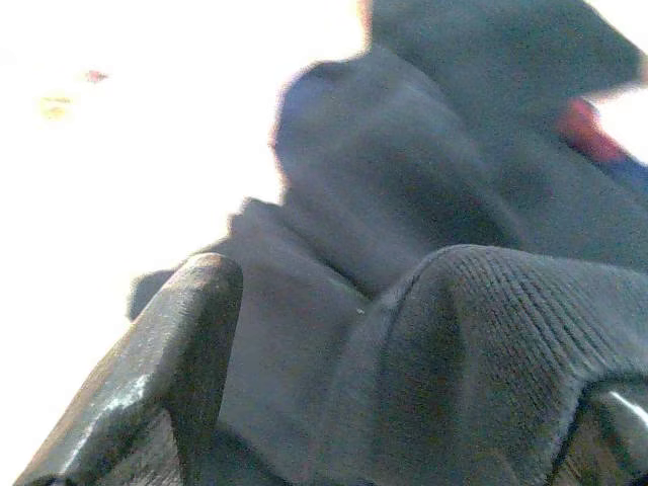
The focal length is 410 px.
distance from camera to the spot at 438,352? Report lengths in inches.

Around 3.5 inches.

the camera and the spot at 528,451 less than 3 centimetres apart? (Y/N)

N

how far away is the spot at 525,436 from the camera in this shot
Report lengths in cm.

6.1 centimetres or so.

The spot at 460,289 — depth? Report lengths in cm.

8.1 centimetres, roughly.

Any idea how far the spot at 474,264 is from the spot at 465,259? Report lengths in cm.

About 0.4 centimetres, straight-line.

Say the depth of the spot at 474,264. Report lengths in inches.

Approximately 3.1 inches.

